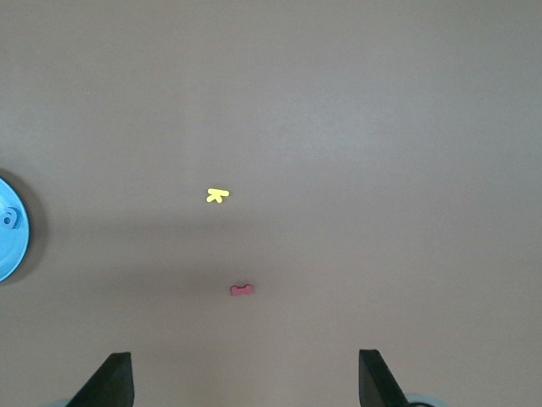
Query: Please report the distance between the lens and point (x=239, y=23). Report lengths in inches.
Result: 23.5
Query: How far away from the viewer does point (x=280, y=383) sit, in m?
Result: 0.655
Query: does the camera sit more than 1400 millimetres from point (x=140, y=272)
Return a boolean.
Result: False
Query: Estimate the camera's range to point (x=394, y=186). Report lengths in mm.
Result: 626
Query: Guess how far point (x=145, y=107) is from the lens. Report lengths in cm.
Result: 60.6
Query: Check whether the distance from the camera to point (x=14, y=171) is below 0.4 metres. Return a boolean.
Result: False
